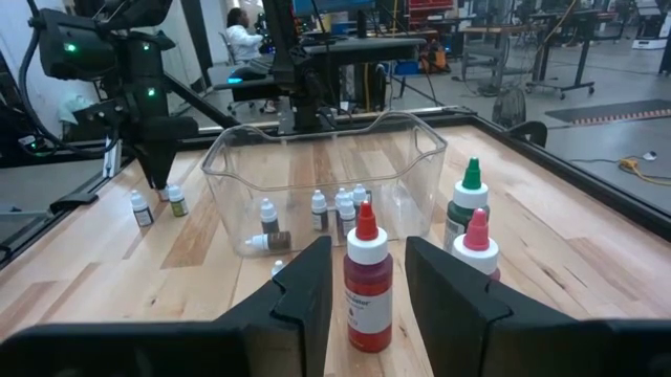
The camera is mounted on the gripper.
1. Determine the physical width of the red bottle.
3.3cm
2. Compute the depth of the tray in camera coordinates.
35.2cm
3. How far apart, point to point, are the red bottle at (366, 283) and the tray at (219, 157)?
21.2cm
